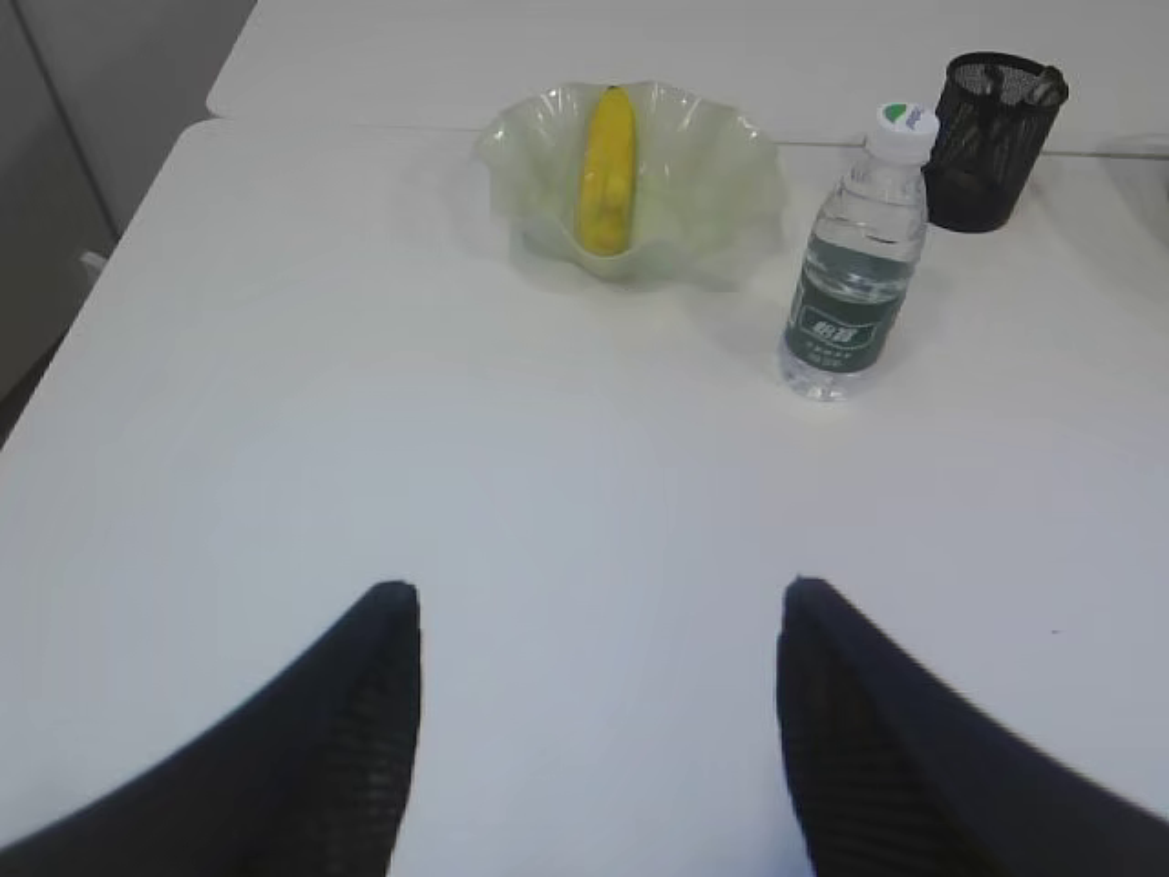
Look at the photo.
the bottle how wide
about 0.058 m
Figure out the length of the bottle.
about 0.178 m
